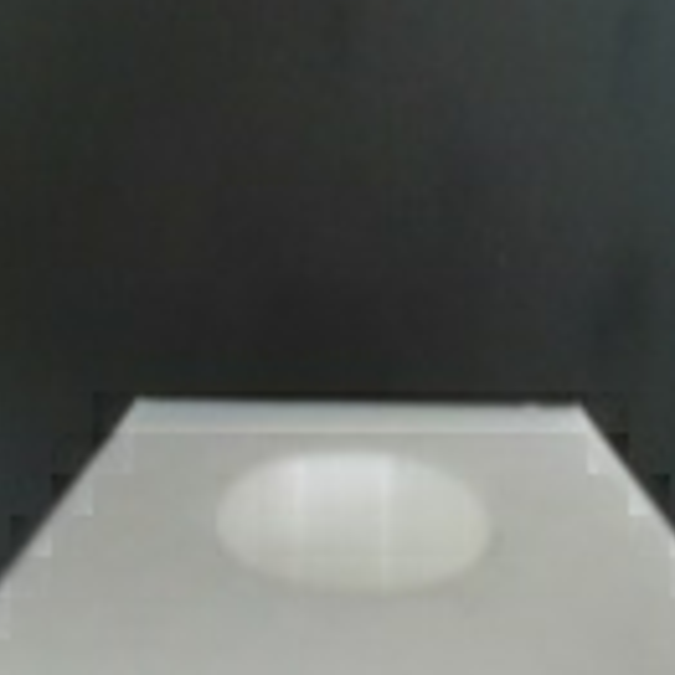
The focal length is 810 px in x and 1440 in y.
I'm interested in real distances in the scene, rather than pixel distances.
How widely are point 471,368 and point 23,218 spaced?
0.229 feet

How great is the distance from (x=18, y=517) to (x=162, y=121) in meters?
0.042

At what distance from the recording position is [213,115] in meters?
0.119

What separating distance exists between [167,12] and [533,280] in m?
0.061

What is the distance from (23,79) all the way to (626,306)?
3.72 inches

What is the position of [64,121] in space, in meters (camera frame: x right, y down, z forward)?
(-0.039, -0.018, 0.116)

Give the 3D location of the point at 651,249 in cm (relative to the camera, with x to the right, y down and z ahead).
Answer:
(5.0, -0.8, 13.2)

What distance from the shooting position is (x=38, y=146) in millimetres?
116

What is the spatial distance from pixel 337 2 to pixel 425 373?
36 mm

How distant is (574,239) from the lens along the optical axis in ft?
0.426

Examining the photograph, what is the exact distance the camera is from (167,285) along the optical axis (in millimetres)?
122

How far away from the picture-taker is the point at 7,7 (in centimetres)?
11.2

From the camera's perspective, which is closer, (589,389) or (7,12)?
(7,12)

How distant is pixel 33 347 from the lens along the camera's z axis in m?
0.121

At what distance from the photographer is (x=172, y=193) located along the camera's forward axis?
120mm

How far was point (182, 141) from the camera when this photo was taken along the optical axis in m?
0.119

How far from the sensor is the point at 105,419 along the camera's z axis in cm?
12.4

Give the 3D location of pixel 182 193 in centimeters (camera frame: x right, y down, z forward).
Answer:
(-2.3, -1.2, 12.0)
